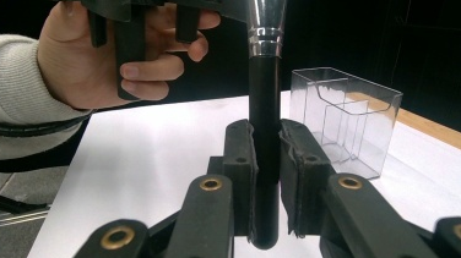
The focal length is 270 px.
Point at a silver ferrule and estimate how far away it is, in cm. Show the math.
Location: (265, 36)
Edge pixels: (247, 18), (283, 18)
Span in pixels = 283 − 247 = 36 px
True span ≈ 1.2 cm
Depth = focal length × true span ÷ span in pixels = 270 × 1.2 ÷ 36 = 9.0 cm
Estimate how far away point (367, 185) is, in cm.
6.7
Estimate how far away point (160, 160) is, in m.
0.342
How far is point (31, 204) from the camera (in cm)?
112.9
